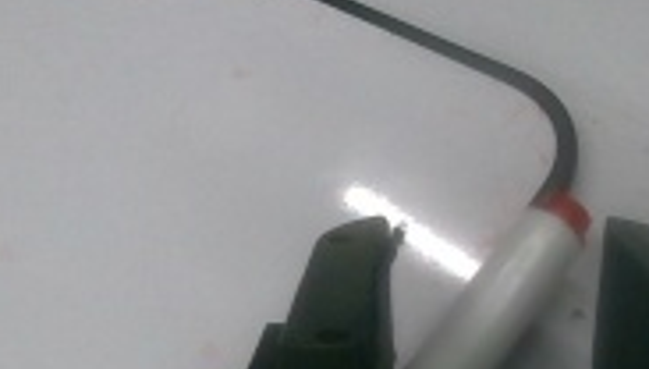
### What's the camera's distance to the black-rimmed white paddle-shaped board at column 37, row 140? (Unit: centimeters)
Around 15.8 cm.

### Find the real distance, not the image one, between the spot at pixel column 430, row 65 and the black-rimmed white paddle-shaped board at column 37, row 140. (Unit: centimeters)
Around 7.7 cm, point to point.

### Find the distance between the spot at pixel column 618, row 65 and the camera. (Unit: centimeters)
It's 14.1 cm away.

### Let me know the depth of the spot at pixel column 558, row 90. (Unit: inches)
The spot at pixel column 558, row 90 sits about 5.5 in away.

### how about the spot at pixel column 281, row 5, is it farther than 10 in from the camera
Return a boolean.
False

